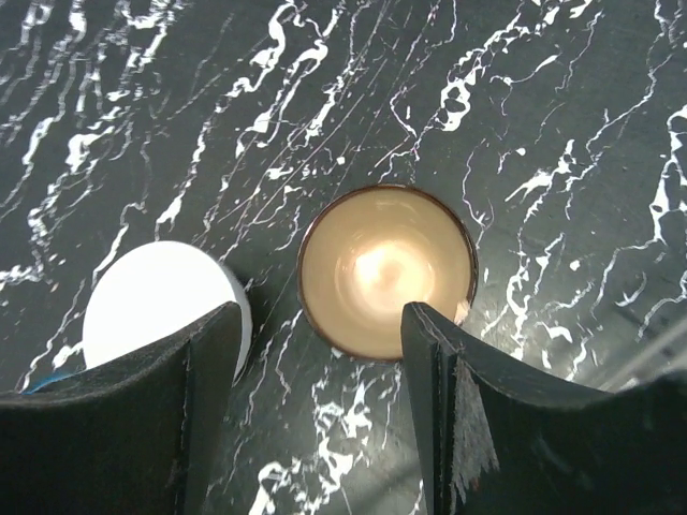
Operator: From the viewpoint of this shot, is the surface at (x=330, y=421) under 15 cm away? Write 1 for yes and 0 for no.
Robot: 0
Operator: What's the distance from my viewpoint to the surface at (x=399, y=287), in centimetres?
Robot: 30.1
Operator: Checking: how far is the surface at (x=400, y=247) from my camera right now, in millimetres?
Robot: 301
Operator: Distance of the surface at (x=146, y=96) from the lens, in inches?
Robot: 15.4
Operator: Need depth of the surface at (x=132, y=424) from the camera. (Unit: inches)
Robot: 2.8
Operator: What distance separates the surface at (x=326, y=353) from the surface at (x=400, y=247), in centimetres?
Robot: 9.7
